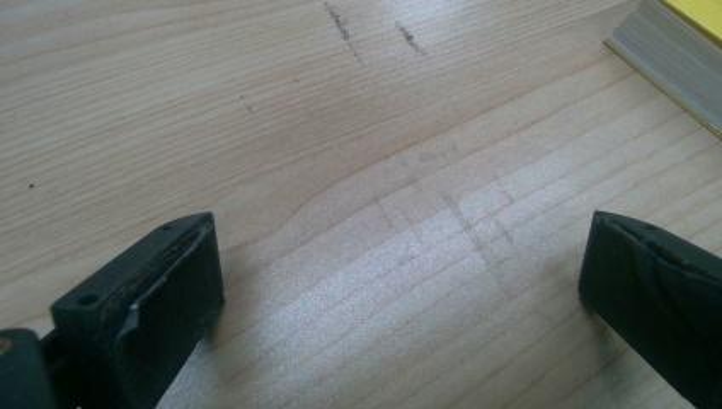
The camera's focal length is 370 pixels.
* **dist the yellow book seen at x=676, y=46 to the spot at pixel x=9, y=142:** 0.216 m.
* **the yellow book seen at x=676, y=46 depth (from camera):** 0.116 m.
* **further back: the spot at pixel x=259, y=375 or the spot at pixel x=573, y=138:** The spot at pixel x=573, y=138.
* **the spot at pixel x=411, y=251 depth estimate:** 0.102 m.
* **deeper object, the spot at pixel x=334, y=275 vs the spot at pixel x=591, y=48:** The spot at pixel x=591, y=48.
* **camera range to the spot at pixel x=295, y=19:** 0.141 m.
* **camera depth of the spot at pixel x=9, y=142:** 0.119 m.
* **true distance the spot at pixel x=259, y=375 to the spot at pixel x=334, y=275:** 0.030 m.
